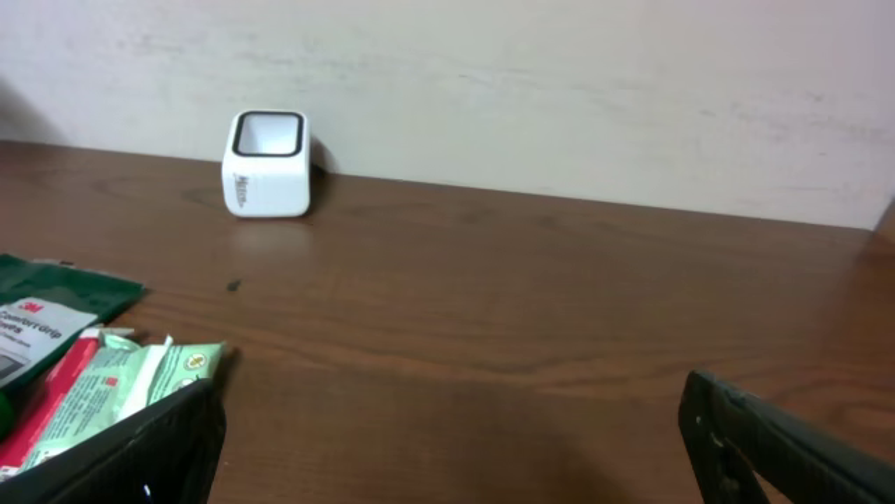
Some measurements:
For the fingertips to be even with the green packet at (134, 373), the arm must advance 141 mm.
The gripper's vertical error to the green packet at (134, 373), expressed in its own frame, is 107 mm down.
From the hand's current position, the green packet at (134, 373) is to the left.
